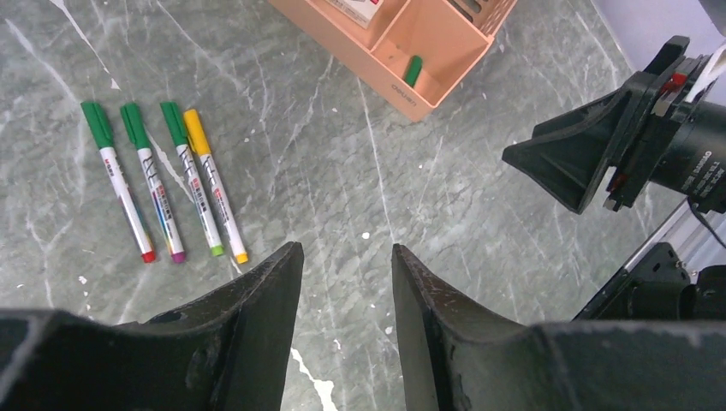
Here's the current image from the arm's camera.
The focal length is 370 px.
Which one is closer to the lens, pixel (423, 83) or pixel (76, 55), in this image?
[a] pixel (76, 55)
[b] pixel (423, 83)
[a] pixel (76, 55)
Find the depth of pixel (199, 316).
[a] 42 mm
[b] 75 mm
[b] 75 mm
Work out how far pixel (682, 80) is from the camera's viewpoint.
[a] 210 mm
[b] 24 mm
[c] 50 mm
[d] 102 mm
[a] 210 mm
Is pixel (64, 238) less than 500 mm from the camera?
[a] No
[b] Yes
[b] Yes
